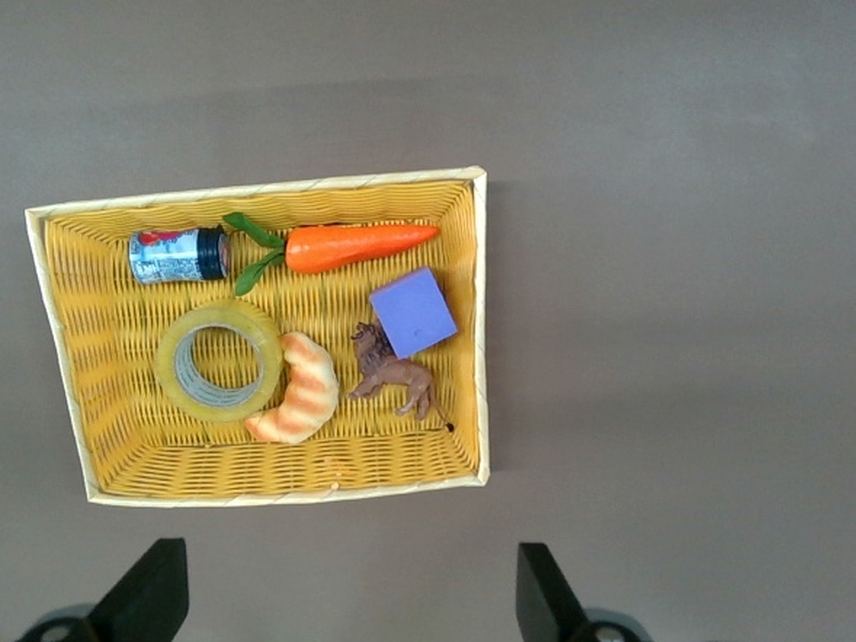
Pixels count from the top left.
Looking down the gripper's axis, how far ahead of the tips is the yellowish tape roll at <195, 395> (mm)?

about 373 mm

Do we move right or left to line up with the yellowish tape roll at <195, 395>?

left

